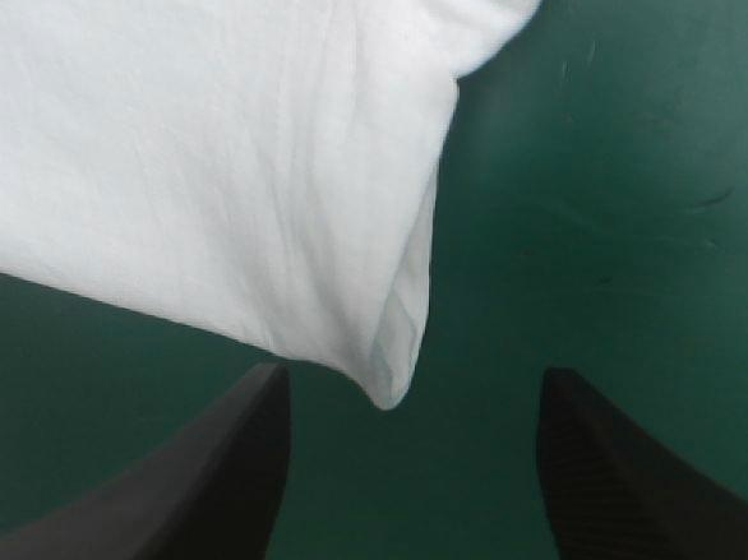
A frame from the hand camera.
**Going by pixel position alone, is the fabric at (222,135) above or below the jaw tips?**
The fabric at (222,135) appears above the jaw tips in the camera image.

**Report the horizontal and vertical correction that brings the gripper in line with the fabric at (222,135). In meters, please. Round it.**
Needs 0.05 meters to the left and 0.04 meters up to point at the fabric.

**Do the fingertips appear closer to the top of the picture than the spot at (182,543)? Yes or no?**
Yes.

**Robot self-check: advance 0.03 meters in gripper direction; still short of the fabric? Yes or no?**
Yes.

